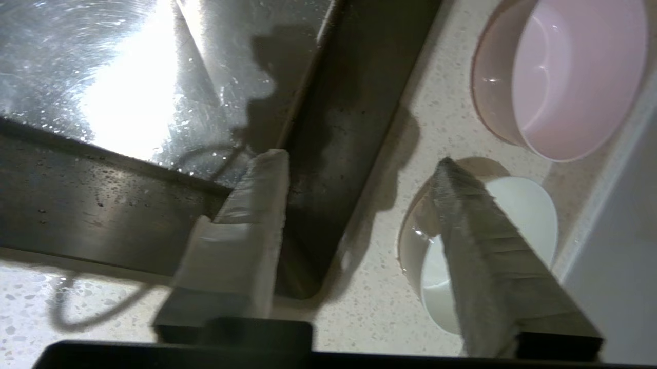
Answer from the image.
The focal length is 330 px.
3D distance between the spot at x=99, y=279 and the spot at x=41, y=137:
8.8 inches
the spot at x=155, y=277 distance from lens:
8.2 inches
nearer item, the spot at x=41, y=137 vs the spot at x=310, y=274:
The spot at x=310, y=274
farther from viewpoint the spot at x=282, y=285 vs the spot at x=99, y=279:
The spot at x=282, y=285
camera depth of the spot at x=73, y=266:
7.4 inches
